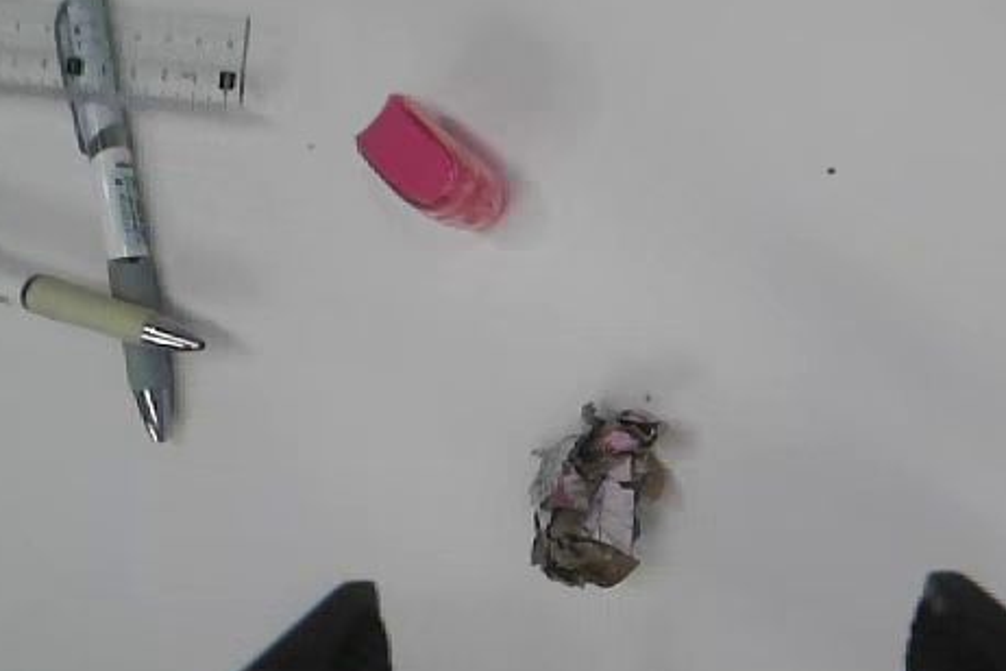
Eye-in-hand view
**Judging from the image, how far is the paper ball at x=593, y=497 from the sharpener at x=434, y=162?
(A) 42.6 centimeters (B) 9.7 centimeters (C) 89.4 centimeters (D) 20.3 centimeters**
B

